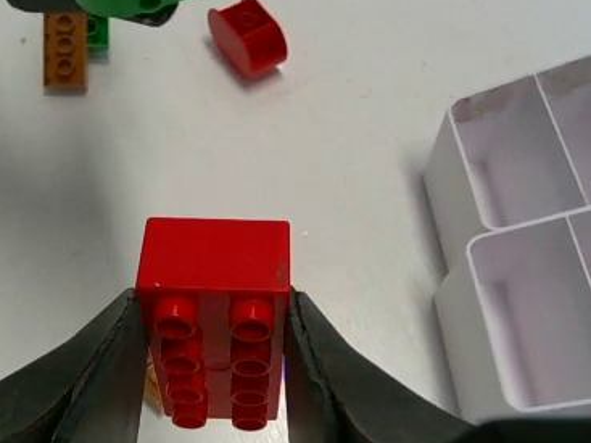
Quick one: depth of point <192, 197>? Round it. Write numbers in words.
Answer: seventeen inches
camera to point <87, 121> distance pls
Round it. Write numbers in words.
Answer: eighteen inches
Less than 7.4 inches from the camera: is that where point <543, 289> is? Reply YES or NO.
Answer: NO
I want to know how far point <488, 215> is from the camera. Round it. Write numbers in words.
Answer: seventeen inches
